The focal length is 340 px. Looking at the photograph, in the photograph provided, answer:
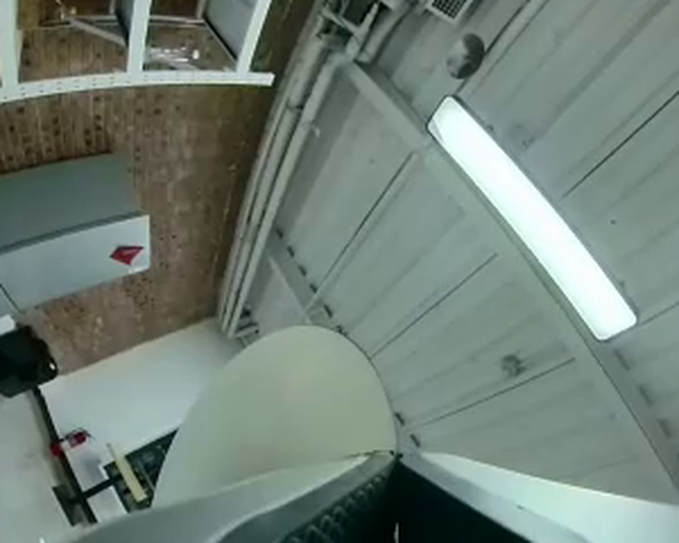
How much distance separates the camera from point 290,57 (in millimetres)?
2038

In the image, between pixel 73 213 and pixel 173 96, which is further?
pixel 173 96

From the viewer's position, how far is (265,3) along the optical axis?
104.8 centimetres

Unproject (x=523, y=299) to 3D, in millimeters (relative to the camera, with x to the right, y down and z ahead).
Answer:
(970, 146, 1640)

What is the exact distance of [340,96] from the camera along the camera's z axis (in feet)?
7.492

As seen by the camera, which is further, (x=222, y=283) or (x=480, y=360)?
(x=222, y=283)

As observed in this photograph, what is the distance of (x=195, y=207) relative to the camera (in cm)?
273.2

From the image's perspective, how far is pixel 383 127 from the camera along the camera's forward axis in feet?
6.808

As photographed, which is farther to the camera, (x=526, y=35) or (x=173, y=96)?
(x=173, y=96)

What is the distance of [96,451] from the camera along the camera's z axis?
10.546 ft

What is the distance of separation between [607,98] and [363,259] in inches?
72.70

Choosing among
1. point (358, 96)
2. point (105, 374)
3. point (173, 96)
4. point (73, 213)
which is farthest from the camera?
point (105, 374)

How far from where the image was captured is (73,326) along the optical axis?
9.547 feet

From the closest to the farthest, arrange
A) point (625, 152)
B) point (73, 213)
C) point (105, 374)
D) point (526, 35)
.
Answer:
point (625, 152), point (526, 35), point (73, 213), point (105, 374)

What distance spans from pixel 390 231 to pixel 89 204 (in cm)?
176.1

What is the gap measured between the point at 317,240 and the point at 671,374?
260.5 cm

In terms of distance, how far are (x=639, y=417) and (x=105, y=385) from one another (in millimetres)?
4854

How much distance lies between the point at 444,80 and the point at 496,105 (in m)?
0.342

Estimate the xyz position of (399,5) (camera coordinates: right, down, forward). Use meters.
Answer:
(0.257, -1.323, 1.446)

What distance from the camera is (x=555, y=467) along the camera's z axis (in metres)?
1.687

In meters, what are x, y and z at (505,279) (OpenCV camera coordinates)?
(0.889, 0.038, 1.700)

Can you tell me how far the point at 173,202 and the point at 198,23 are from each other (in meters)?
1.395

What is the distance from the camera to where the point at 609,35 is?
1.000 meters
